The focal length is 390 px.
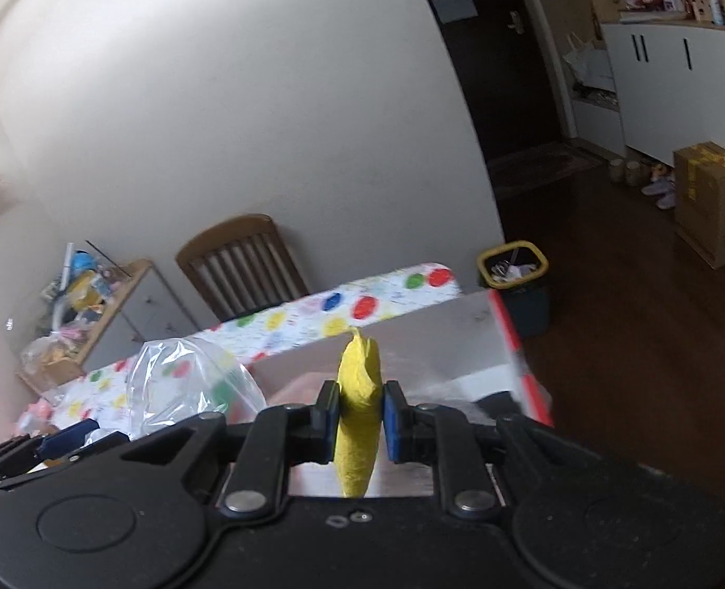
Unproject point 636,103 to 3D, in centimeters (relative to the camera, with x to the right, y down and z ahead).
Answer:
(148.3, -103.7, 152.7)

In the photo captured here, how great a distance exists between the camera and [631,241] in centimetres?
147.0

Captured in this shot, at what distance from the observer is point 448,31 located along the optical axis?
2152 mm

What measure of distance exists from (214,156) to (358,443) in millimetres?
1231

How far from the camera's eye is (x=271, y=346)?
1.965 ft

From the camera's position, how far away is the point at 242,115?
3.561 feet

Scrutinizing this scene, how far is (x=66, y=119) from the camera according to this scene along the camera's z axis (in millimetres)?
998

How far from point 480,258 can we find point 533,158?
5.544ft

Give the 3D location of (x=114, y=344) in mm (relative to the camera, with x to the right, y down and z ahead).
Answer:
(-764, 151, 1016)

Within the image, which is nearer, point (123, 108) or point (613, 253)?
point (123, 108)

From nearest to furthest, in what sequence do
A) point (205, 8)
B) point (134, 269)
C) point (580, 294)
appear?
point (205, 8)
point (134, 269)
point (580, 294)

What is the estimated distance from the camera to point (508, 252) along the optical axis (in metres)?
1.332

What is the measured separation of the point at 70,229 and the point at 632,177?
9.149ft

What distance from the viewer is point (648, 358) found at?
1019mm

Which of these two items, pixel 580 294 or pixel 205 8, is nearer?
pixel 205 8

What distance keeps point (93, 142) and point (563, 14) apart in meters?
2.852

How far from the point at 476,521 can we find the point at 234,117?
1.264 m

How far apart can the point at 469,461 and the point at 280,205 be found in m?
1.263

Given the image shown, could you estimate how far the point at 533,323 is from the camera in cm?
129.2

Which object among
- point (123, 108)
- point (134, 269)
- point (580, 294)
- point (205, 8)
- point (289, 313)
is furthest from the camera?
point (580, 294)

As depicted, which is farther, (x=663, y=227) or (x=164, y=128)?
(x=663, y=227)

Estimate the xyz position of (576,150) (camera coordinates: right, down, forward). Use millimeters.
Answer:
(1554, -1054, 2388)

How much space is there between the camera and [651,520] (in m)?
0.045
